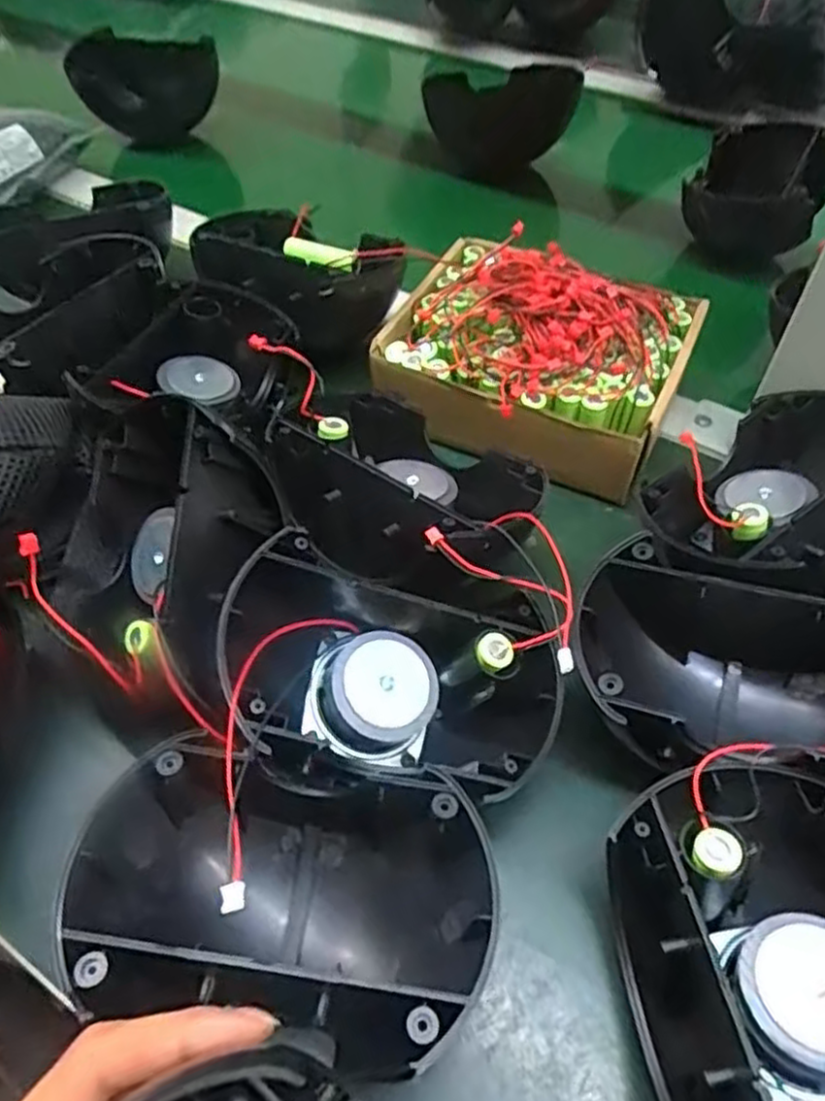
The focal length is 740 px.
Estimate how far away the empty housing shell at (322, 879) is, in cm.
25.8
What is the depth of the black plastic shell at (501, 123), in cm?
63.2
